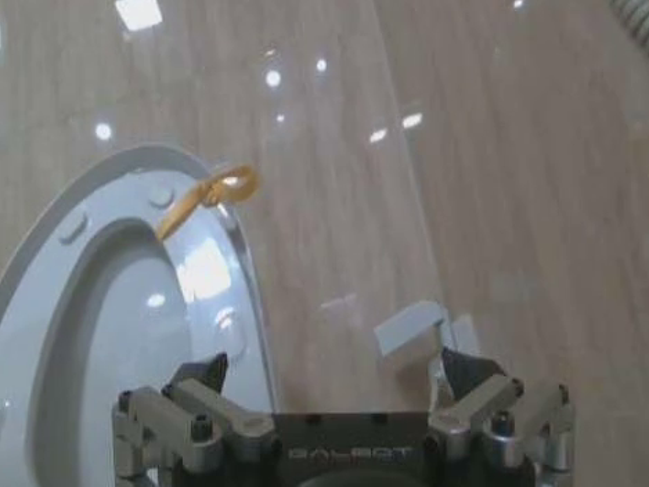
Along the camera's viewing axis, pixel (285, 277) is eighty-seven centimetres out.
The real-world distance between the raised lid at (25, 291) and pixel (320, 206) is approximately fifty centimetres.
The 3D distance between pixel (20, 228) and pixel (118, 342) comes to forty-seven centimetres.
